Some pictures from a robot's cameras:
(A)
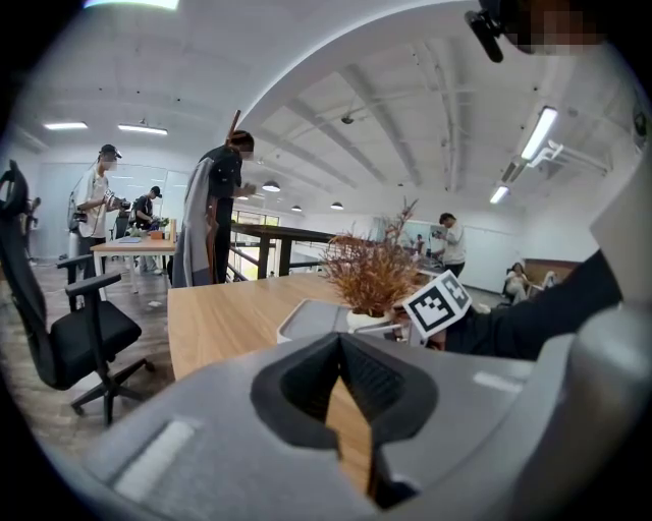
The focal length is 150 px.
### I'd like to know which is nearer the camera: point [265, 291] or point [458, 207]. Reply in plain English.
Depth-wise, of point [265, 291] and point [458, 207], the nearer is point [265, 291].

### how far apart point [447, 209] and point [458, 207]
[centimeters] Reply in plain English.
Between point [447, 209] and point [458, 207], the distance is 39 cm.

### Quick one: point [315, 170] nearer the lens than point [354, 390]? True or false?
false

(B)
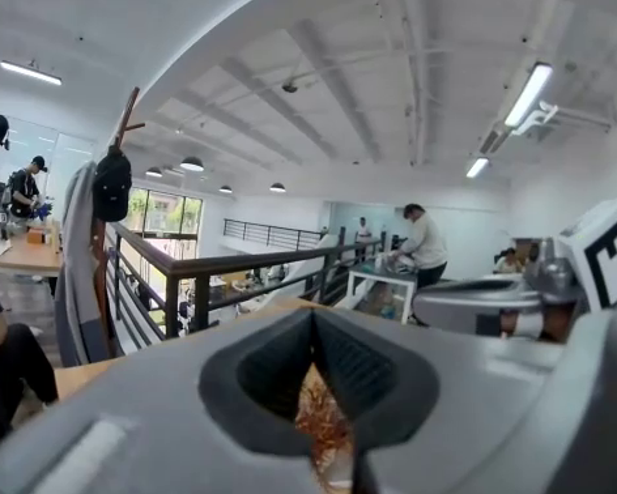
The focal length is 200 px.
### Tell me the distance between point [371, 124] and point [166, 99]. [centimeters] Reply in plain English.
Going straight from point [371, 124] to point [166, 99] covers 365 cm.

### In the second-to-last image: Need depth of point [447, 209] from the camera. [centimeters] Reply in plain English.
The camera sees point [447, 209] at a depth of 423 cm.

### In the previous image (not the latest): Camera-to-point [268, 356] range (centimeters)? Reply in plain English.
Seen from the camera, point [268, 356] lies at a depth of 7 cm.

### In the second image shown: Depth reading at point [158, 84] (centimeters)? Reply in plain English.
Looking through the camera, point [158, 84] is about 92 cm away.

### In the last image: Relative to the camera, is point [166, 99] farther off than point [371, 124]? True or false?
false

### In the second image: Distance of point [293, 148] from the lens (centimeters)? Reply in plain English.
The camera depth at point [293, 148] is 496 cm.

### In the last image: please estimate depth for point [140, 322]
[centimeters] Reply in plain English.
The camera depth at point [140, 322] is 104 cm.

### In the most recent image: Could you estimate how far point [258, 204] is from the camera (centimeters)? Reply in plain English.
The distance from the camera to point [258, 204] is 585 cm.

